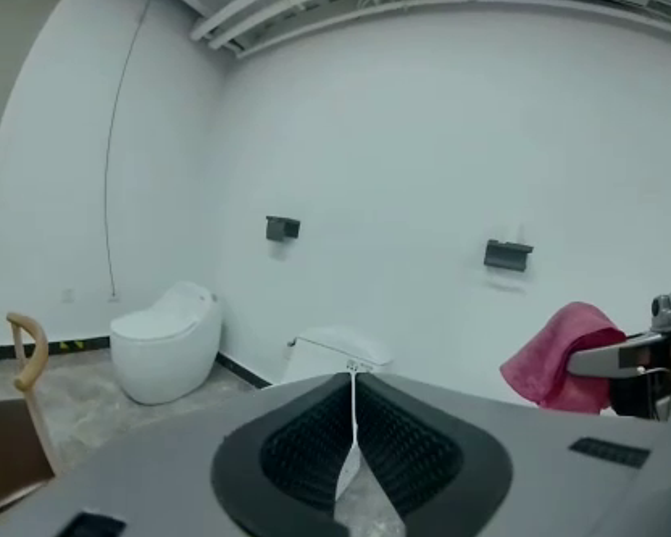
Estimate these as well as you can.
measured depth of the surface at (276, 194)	144 centimetres.
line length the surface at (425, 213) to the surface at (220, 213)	144 centimetres.
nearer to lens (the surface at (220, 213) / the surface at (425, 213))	The surface at (425, 213).
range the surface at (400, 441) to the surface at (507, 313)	105 centimetres.
